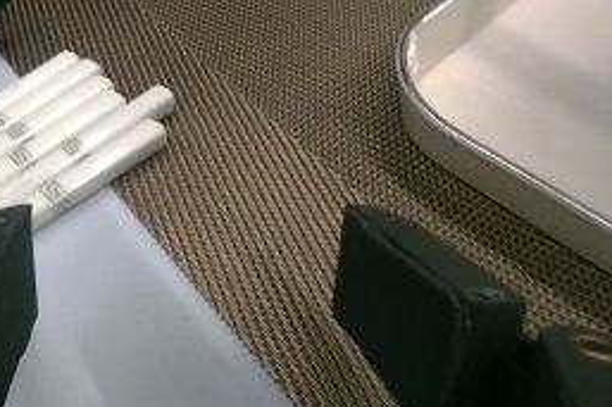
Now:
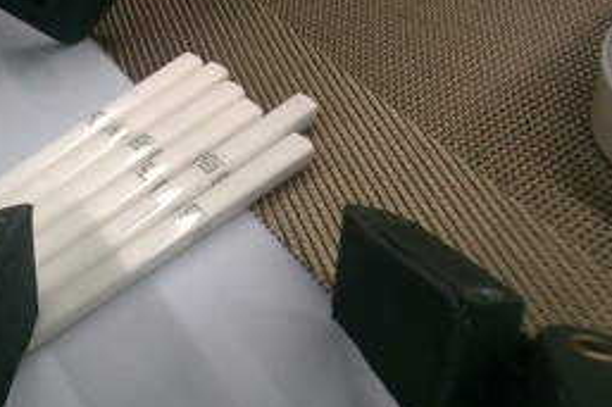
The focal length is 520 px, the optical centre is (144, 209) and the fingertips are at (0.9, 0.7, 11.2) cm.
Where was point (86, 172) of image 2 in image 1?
out of view
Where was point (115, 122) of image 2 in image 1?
out of view
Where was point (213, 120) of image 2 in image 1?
[81, 109]
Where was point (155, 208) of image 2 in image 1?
[23, 186]
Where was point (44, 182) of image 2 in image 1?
out of view
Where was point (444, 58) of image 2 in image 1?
[292, 53]
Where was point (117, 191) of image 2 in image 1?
out of view
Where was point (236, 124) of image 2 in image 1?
[101, 113]
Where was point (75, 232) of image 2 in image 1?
out of view
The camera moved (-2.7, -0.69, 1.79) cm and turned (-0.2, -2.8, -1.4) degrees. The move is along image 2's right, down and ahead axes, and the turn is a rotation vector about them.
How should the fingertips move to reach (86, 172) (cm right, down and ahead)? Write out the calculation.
In image 1: out of view, so can't triangulate
Estimated depth ≈ 12.4 cm
Right of the camera = (x - centre x) * depth / focal length = (86 - 144) * 12.4 / 520 = -1.4 cm
Down from the camera = (y - centre y) * depth / focal length = (172 - 209) * 12.4 / 520 = -0.9 cm
Offset = (right, down, depth) - fingertips = (-1.4, -0.9, 12.4) - (0.9, 0.7, 11.2) = (-2.3, -1.6, 1.2) cm
Between the fingers? no
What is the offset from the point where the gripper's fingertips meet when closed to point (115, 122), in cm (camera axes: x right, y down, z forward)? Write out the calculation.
In image 1: out of view, so can't triangulate
Estimated depth ≈ 13.1 cm
Right of the camera = (x - centre x) * depth / focal length = (115 - 144) * 13.1 / 520 = -0.7 cm
Down from the camera = (y - centre y) * depth / focal length = (122 - 209) * 13.1 / 520 = -2.2 cm
Offset = (right, down, depth) - fingertips = (-0.7, -2.2, 13.1) - (0.9, 0.7, 11.2) = (-1.6, -2.9, 1.9) cm
Between the fingers? no
